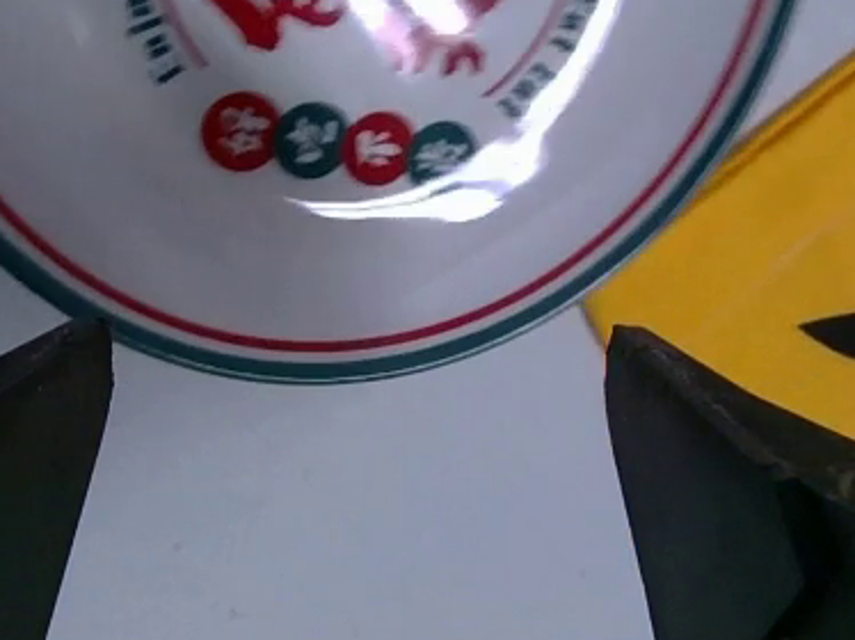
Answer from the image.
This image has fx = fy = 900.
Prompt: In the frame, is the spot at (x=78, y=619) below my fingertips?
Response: yes

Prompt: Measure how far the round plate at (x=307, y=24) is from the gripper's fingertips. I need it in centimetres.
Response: ~8.2 cm

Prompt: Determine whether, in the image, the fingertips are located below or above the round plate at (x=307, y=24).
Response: below

